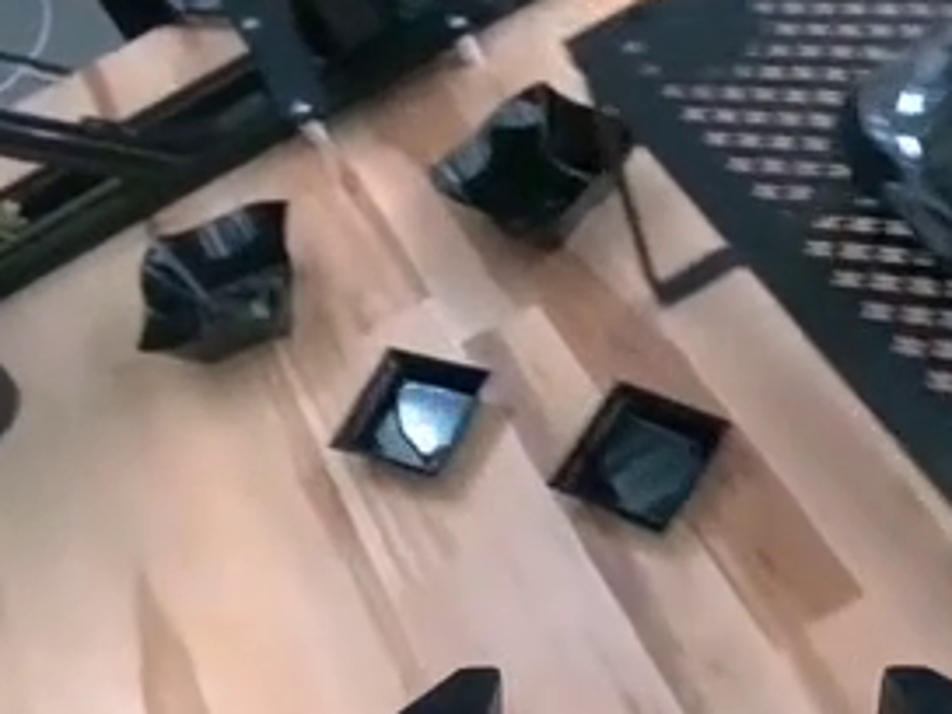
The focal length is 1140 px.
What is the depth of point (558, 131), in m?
0.599
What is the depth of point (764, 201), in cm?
37.2
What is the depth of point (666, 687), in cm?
46.2
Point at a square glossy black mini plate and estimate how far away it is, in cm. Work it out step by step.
Position in the image: (635, 463)
Edge pixels: (612, 509), (667, 399)
Span in the image = sqrt((667 - 612)**2 + (509 - 399)**2) = 123 px
Actual span ~ 5.6 cm
Distance from the camera = focal length * actual span / span in the image = 1140 * 5.6 / 123 = 51.9 cm
